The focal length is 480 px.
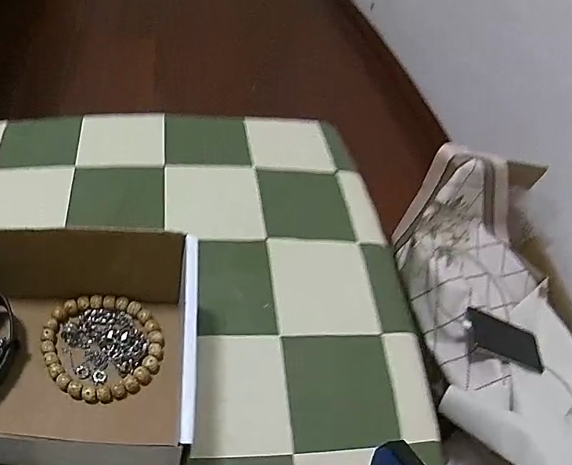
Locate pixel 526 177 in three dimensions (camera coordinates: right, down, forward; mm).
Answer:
(439, -111, 795)

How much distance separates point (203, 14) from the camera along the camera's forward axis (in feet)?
5.248

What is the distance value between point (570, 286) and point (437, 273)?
323mm

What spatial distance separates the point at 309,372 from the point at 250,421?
5.2 cm

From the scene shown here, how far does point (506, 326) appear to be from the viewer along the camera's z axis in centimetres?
69.8

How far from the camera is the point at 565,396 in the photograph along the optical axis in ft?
2.036

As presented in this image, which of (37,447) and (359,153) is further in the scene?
(359,153)

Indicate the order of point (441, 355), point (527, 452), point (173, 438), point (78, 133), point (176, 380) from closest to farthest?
point (173, 438) < point (176, 380) < point (78, 133) < point (527, 452) < point (441, 355)

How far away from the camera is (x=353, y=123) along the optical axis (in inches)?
51.65

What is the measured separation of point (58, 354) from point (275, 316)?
0.147 meters

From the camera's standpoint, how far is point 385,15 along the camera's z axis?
4.995 ft

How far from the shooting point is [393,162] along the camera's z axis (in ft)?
4.079

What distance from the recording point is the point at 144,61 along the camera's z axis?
4.334 feet

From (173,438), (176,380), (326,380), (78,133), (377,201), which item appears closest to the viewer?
(173,438)

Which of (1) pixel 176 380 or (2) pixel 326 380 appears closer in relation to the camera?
(1) pixel 176 380

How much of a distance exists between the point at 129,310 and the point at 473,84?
1.081 metres

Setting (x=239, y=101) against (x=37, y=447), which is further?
(x=239, y=101)

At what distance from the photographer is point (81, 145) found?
398mm

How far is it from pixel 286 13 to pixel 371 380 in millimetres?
1694

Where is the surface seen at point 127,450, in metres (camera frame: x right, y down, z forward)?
(-0.068, 0.098, 0.192)

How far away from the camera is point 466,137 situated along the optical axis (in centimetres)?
115.2

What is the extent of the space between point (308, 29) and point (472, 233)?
115.0cm

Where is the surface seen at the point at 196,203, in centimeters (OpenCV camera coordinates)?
(-7.0, -2.4, 37.9)
